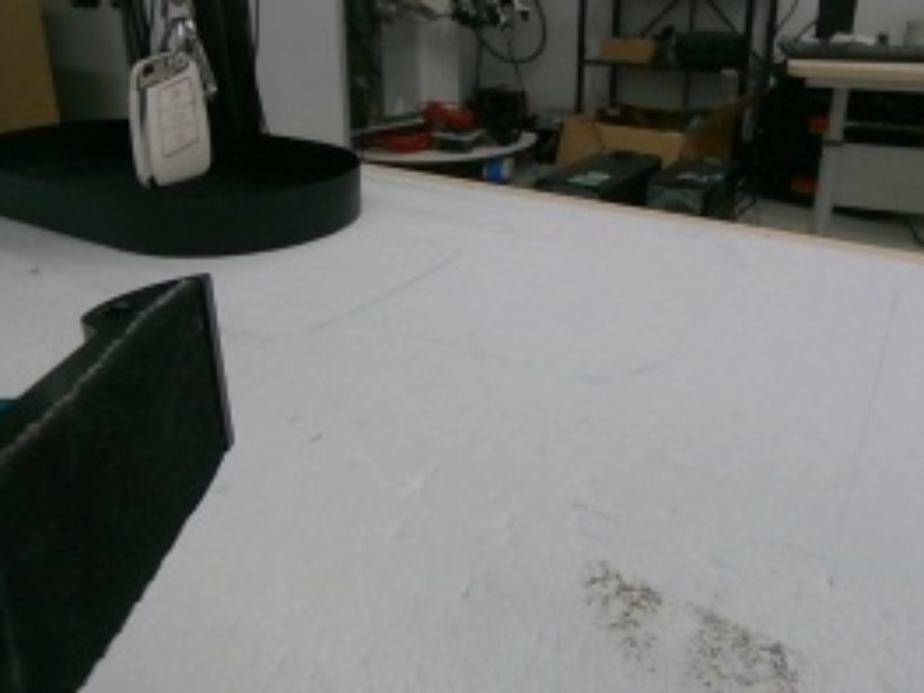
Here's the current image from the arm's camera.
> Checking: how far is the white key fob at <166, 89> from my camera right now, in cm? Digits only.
38.2
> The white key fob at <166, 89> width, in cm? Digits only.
3.6
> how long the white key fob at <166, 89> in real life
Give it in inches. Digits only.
2.7
